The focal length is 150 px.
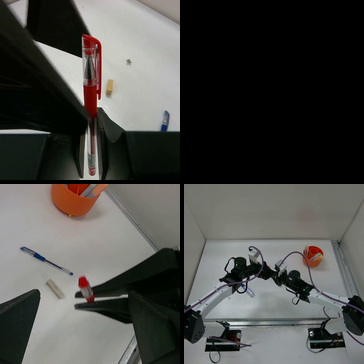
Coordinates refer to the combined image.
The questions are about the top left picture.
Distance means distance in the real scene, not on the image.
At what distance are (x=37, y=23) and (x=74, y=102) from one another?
0.110 m

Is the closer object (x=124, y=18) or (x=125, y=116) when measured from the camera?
(x=125, y=116)

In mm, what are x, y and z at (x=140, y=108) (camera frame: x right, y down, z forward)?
(120, 43, 349)

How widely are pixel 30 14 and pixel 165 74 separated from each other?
37.2cm

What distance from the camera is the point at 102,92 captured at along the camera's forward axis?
37.0cm

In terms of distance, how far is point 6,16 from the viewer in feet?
0.143

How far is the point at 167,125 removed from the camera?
1.060 ft

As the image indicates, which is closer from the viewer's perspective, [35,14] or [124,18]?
[35,14]

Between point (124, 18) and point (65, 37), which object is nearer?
point (65, 37)

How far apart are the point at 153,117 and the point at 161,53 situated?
0.209m

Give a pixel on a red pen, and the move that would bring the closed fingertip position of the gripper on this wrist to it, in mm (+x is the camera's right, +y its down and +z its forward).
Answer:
(91, 86), offset (0, -23, -37)

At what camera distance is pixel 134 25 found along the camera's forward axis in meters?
0.500

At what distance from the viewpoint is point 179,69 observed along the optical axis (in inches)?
16.03

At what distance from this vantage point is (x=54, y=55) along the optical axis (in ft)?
1.402

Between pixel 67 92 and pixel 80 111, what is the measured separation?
0.040ft

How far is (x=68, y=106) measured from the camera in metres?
0.064

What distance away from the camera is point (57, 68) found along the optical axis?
0.406 metres

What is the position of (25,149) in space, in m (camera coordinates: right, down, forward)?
(-0.014, 0.013, 0.032)
